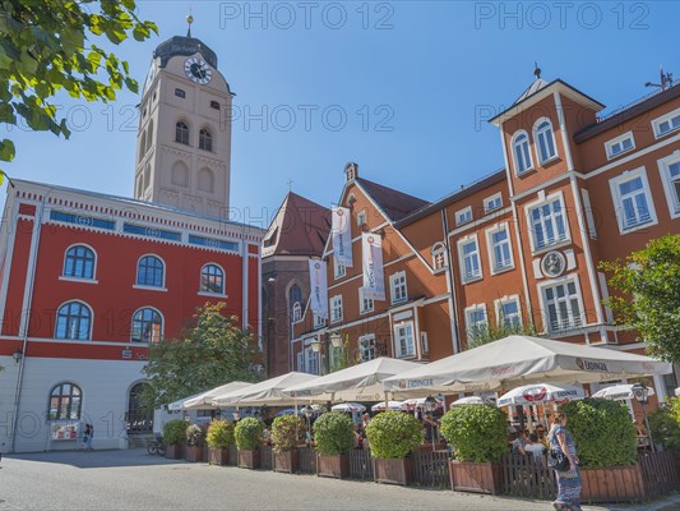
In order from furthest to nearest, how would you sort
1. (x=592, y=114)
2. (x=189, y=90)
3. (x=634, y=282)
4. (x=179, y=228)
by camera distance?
(x=189, y=90), (x=179, y=228), (x=592, y=114), (x=634, y=282)

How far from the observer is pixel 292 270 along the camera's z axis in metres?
45.7

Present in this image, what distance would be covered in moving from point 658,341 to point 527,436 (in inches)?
173

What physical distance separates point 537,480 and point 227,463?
12222 mm

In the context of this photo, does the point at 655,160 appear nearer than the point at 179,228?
Yes

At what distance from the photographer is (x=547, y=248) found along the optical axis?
21.9 metres

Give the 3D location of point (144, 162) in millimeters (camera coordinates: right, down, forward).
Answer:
(-19227, -9105, 51012)

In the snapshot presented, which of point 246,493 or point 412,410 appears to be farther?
point 412,410

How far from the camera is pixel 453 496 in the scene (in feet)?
32.9

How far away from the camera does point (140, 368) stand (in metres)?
31.9

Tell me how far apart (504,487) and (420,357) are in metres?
17.2

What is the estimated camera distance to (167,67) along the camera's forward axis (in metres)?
50.2

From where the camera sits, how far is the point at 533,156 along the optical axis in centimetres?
2324

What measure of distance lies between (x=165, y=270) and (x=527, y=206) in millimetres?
23845

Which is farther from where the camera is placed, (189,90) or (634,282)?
(189,90)

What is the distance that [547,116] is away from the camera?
74.9ft

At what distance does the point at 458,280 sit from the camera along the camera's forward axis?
26.8 meters

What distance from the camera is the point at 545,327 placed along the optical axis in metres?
21.5

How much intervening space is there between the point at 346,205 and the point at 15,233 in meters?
19.9

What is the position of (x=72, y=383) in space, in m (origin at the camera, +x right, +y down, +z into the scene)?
(-15.37, 7.36, 29.74)

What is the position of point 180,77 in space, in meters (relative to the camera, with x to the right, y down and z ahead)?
(-15.68, -17.49, 50.89)

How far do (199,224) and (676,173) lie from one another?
2905cm

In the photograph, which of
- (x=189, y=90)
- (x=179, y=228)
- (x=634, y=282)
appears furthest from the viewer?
(x=189, y=90)
